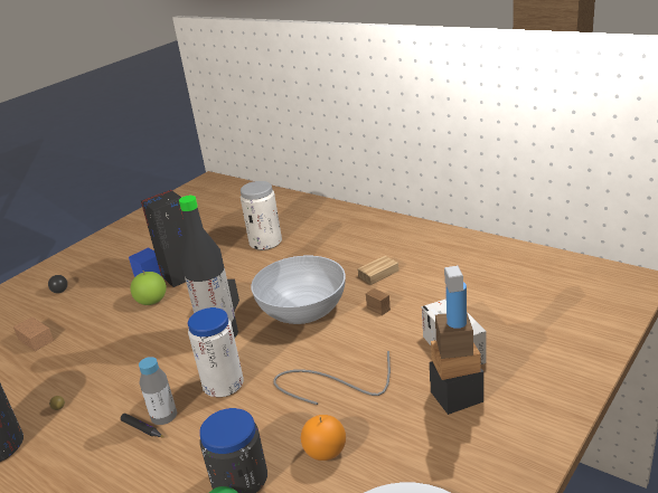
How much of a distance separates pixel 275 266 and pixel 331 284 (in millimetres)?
124

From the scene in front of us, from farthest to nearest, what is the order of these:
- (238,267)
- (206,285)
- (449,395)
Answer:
1. (238,267)
2. (206,285)
3. (449,395)

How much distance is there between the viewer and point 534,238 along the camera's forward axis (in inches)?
60.86

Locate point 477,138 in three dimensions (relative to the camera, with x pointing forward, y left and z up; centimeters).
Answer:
(151.5, -32.2, 23.5)

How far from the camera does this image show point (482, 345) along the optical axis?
1198 millimetres

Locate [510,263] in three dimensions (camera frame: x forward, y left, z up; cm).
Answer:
(149.1, -38.8, -3.6)

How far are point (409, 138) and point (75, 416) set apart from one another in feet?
3.061

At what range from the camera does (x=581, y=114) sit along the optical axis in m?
1.353

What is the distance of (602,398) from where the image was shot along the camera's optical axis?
3.660ft

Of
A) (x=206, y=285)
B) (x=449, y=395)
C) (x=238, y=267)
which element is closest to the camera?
(x=449, y=395)

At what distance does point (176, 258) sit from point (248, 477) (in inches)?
25.88

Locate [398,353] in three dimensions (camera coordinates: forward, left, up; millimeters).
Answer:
(1268, -127, -196)

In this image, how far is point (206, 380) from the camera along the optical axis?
1.198 meters

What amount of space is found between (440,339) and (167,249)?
0.701m

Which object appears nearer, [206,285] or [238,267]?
[206,285]

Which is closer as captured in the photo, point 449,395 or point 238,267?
point 449,395

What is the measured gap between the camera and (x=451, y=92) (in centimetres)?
150.1

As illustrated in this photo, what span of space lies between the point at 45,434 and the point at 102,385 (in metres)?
0.136

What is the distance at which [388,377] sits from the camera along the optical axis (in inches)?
47.61

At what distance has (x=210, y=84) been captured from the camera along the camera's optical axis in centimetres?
194.4

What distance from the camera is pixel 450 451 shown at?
41.52 inches

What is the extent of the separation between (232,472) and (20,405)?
509 mm
